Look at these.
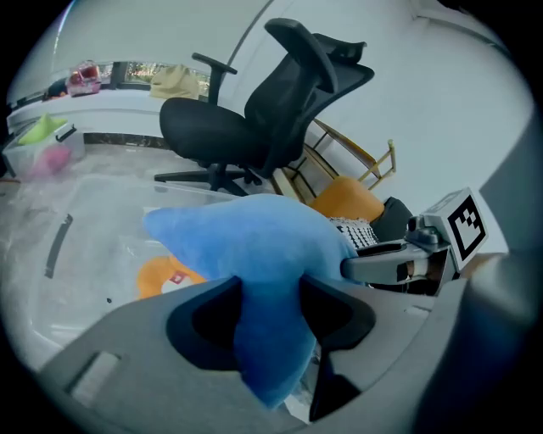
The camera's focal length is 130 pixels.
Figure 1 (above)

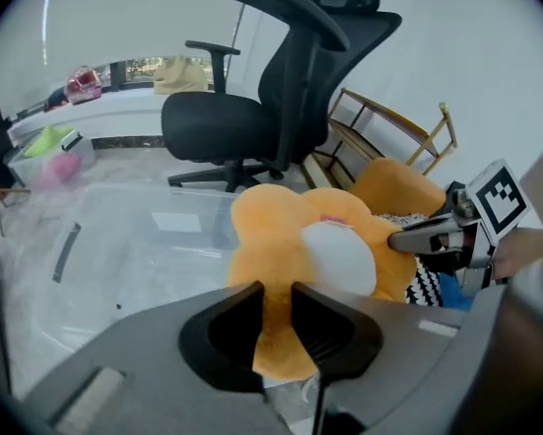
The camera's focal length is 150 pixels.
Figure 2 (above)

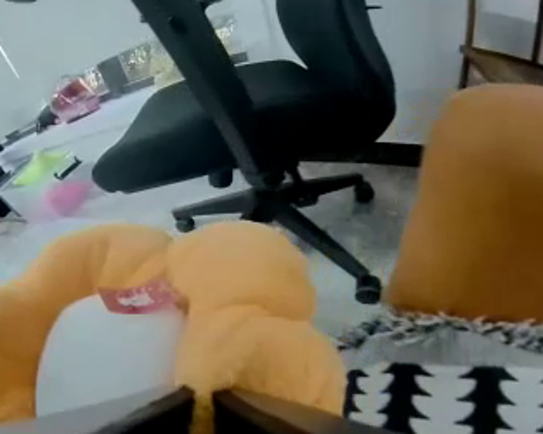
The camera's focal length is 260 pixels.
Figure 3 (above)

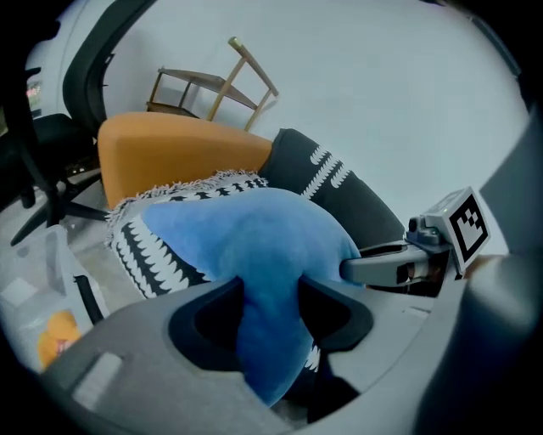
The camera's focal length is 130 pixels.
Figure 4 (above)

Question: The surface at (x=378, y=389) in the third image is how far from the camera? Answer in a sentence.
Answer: I'd estimate 19.2 cm.

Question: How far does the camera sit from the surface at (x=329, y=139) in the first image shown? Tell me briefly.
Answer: Roughly 120.7 cm.

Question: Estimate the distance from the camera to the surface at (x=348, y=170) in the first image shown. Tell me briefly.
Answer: 109.5 cm or so.

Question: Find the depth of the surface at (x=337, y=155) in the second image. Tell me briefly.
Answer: 114.4 cm.

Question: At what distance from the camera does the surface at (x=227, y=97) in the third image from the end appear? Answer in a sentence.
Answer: The camera is 50.5 cm from the surface at (x=227, y=97) in the third image from the end.

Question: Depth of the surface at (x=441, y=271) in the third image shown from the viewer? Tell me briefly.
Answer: Somewhere near 17.3 cm.

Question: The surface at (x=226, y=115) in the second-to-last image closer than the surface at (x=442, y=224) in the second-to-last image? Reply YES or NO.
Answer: NO

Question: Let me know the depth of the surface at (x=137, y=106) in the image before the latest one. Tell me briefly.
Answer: About 112.9 cm from the camera.

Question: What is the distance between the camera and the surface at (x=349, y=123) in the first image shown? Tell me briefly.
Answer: 100.8 cm or so.

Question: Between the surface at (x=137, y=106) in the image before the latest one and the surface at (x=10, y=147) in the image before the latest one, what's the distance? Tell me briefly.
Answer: Just about 150.1 cm.

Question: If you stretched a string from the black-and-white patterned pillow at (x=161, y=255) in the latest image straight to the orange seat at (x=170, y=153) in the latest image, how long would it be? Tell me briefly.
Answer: Somewhere around 19.2 cm.

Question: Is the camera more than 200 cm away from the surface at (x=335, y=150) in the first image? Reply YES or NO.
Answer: NO

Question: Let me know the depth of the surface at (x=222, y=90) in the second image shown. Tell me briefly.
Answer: 55.7 cm or so.

